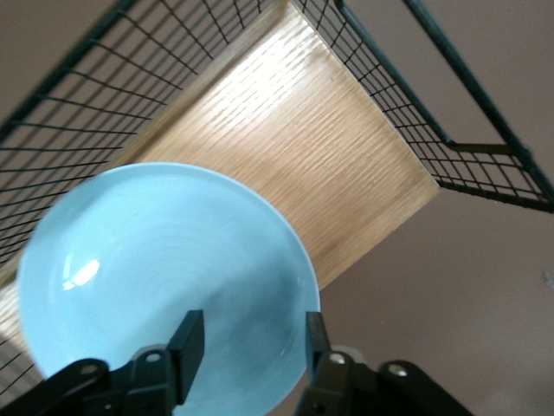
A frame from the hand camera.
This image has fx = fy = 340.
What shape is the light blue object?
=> It is round.
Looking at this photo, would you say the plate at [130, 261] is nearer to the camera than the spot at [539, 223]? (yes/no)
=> yes
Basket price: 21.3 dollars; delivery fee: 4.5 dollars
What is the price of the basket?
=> 21.3 dollars
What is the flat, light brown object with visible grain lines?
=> A wooden board
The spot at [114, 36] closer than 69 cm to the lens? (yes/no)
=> yes
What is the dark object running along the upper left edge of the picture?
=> It is the side of a black wire mesh basket or rack.
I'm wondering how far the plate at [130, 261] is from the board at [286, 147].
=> approximately 12.4 cm
